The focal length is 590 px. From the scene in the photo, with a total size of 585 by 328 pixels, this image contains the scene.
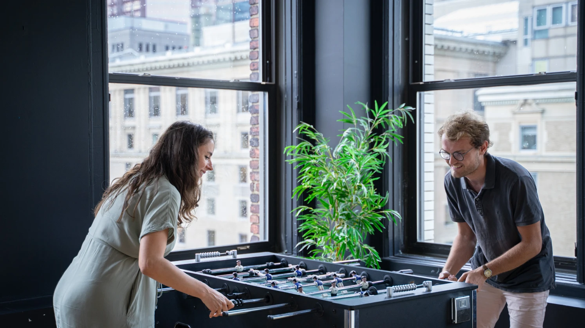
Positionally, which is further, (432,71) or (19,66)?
(432,71)

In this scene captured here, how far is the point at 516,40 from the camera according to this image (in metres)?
3.99

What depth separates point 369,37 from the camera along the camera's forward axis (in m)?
4.50

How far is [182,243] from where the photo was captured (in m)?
4.23

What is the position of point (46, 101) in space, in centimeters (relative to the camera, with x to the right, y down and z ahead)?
(-138, -35, 330)

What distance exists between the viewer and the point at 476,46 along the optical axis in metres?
4.20

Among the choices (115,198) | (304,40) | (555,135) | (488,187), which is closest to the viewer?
(115,198)

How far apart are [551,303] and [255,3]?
9.85ft

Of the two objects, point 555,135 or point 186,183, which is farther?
point 555,135

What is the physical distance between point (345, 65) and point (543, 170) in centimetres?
155

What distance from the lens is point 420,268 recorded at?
4.15m

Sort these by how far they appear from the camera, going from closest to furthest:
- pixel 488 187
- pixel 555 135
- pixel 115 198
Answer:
pixel 115 198 < pixel 488 187 < pixel 555 135

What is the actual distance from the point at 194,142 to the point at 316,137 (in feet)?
6.54

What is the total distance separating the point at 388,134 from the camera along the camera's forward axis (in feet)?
13.9

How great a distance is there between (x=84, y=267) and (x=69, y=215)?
3.78 feet

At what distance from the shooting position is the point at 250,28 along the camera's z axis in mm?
4613

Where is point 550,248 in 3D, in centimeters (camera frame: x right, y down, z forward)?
(125, 41, 285)

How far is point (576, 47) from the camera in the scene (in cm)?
358

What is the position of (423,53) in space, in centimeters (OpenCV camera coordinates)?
(98, -83, 442)

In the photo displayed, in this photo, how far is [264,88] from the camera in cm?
461

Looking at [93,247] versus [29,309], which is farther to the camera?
[29,309]

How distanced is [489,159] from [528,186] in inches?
8.7

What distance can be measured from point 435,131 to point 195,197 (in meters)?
2.45
